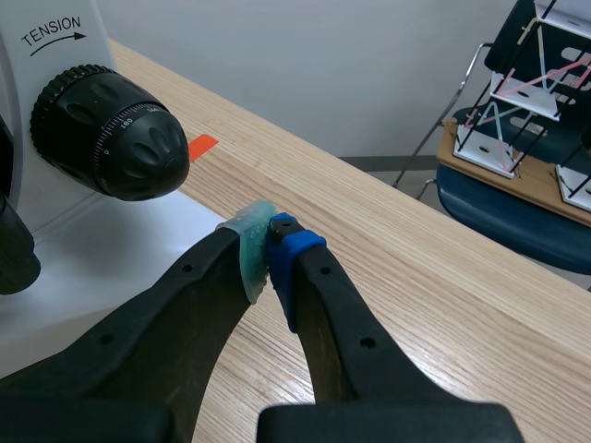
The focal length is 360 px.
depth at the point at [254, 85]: 39.1 inches
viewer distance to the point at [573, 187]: 37.2 inches
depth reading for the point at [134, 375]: 2.5 inches
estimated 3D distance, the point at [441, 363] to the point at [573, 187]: 37.0 inches
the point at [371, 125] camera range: 50.8 inches
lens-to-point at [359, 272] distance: 11.9 inches
